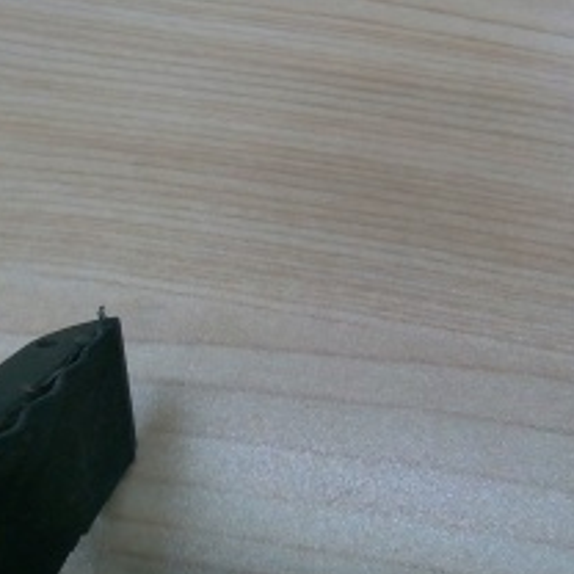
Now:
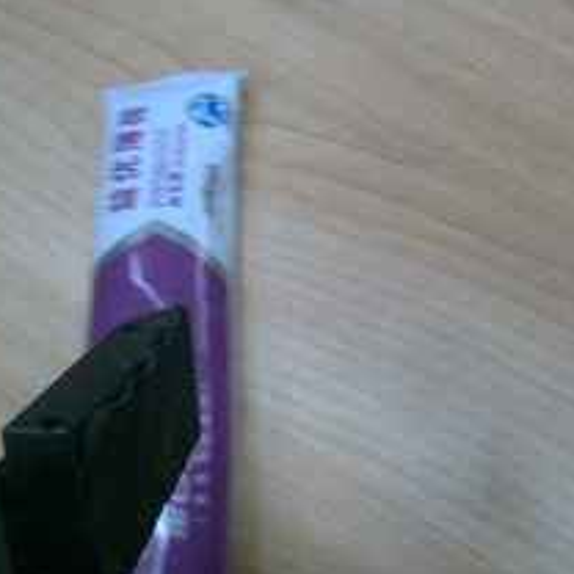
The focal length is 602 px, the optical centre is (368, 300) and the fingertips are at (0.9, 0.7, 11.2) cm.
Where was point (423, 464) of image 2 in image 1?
out of view
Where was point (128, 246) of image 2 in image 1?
out of view
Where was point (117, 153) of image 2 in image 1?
out of view
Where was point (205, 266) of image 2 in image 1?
out of view
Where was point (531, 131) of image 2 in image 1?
[150, 148]
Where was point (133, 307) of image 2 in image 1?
out of view
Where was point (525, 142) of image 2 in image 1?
[143, 166]
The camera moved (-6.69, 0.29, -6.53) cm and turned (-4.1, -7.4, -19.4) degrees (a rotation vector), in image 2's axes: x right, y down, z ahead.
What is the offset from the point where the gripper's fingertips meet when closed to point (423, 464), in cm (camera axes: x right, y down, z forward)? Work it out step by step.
In image 1: out of view, so can't triangulate
Estimated depth ≈ 15.1 cm
Right of the camera = (x - centre x) × depth / focal length = (423 - 368) × 15.1 / 602 = 1.4 cm
Down from the camera = (y - centre y) × depth / focal length = (464 - 300) × 15.1 / 602 = 4.1 cm
From the fingertips = (right, down, depth) - fingertips = (1.4, 4.1, 15.1) - (0.9, 0.7, 11.2) = (0.5, 3.4, 3.9) cm
Would the fingertips close on that exact spot? no
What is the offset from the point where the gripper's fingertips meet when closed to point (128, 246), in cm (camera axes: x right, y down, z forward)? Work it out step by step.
In image 1: out of view, so can't triangulate
Estimated depth ≈ 15.1 cm
Right of the camera = (x - centre x) × depth / focal length = (128 - 368) × 15.1 / 602 = -6.0 cm
Down from the camera = (y - centre y) × depth / focal length = (246 - 300) × 15.1 / 602 = -1.4 cm
From the fingertips = (right, down, depth) - fingertips = (-6.0, -1.4, 15.1) - (0.9, 0.7, 11.2) = (-6.9, -2.1, 3.9) cm
Would the fingertips close on that exact spot? no
